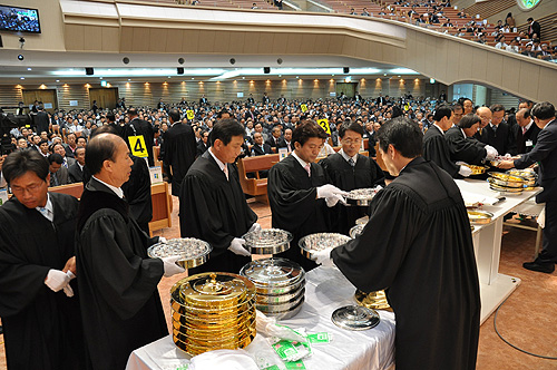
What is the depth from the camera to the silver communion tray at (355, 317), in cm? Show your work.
Edges: (331, 316), (380, 319)
Real span across the view ≈ 27.6 cm
Span in the image = √((380 - 331)² + (319 - 316)²) = 49 px
Focal length ≈ 410 px
Distance from the camera = focal length × real span / span in the image = 410 × 27.6 / 49 = 230.9 cm
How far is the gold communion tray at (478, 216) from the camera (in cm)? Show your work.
Edges: (468, 216), (493, 216)
Real span across the view ≈ 23.4 cm
Span in the image = 493 - 468 = 25 px
Distance from the camera = focal length × real span / span in the image = 410 × 23.4 / 25 = 383.8 cm
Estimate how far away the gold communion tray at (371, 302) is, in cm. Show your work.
Edges: (356, 291), (391, 310)
Real span across the view ≈ 24.8 cm
Span in the image = √((391 - 356)² + (310 - 291)²) = 40 px
Distance from the camera = focal length × real span / span in the image = 410 × 24.8 / 40 = 254.2 cm
